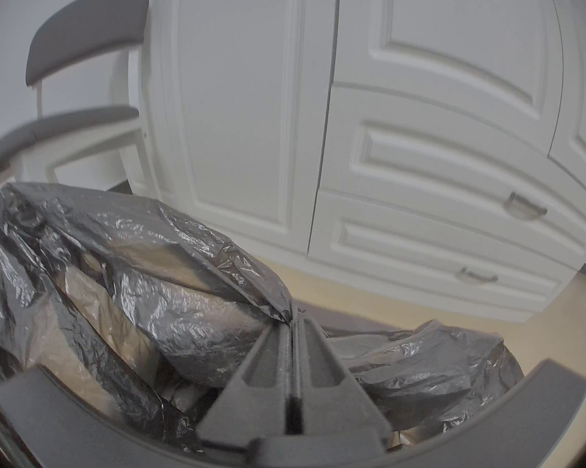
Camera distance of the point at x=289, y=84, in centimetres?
24.0
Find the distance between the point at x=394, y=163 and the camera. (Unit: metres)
0.259
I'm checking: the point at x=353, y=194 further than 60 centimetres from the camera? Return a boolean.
false
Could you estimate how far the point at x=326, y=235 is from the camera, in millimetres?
394
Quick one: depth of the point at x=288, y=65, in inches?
8.7
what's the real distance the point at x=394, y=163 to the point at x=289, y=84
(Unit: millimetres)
211
